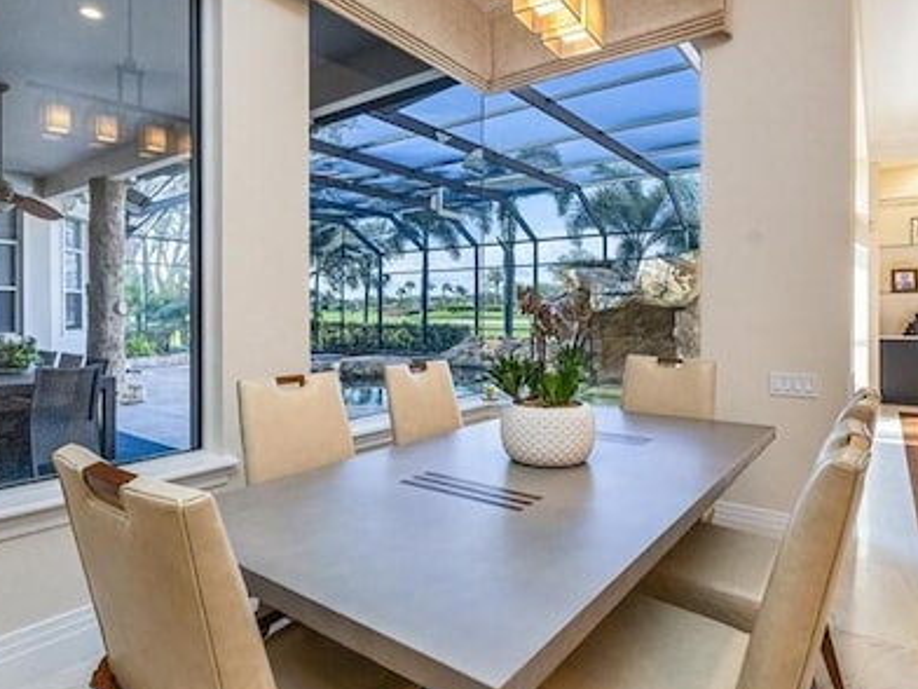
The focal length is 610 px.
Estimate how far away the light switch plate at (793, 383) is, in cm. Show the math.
Edges: (769, 384), (818, 386)
True size ≈ 24.3 cm
Apparent size = √((818 - 769)² + (386 - 384)²) = 49 px
Distance = focal length × true size / apparent size = 610 × 24.3 / 49 = 302.5 cm
